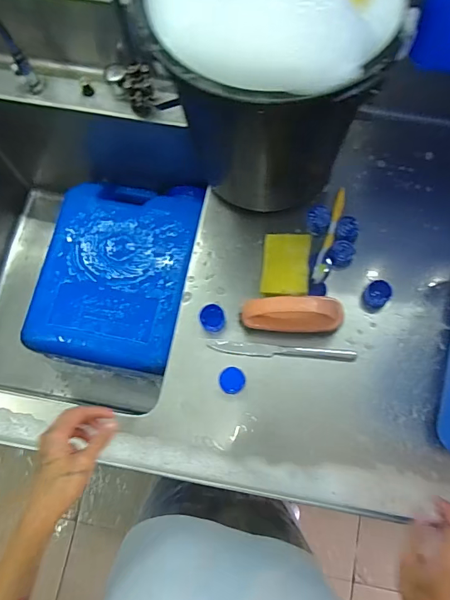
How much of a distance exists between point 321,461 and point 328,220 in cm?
37.0

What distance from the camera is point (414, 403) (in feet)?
1.96

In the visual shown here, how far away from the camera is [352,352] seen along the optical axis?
627 millimetres

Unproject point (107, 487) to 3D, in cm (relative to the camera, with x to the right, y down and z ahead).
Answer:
(-37.1, 59.4, 127.5)

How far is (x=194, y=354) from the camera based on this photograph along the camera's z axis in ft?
2.08

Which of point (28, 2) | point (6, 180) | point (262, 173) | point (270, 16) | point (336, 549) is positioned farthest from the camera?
point (336, 549)

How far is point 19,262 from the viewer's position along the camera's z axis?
1.00 m

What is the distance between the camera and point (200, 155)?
0.67m

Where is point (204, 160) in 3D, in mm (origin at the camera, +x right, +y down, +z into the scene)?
(-30, -211, 669)

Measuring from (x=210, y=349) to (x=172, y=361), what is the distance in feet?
0.20

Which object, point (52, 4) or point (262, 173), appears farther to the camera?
point (52, 4)

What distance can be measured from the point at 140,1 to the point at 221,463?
0.58 m

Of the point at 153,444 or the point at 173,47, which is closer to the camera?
the point at 173,47

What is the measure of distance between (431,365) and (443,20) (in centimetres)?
43.9

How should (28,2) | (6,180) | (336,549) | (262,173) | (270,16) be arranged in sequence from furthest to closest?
(336,549), (6,180), (28,2), (262,173), (270,16)

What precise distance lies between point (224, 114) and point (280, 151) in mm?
93

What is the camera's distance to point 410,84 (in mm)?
731

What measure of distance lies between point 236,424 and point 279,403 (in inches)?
2.82

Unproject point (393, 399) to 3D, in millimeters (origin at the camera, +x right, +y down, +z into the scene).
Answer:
(251, 148, 601)

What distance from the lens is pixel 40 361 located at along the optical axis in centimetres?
92.7

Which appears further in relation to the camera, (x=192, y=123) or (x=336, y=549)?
(x=336, y=549)

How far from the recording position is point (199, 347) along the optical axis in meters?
0.63

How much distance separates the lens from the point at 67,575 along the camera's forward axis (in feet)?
3.96
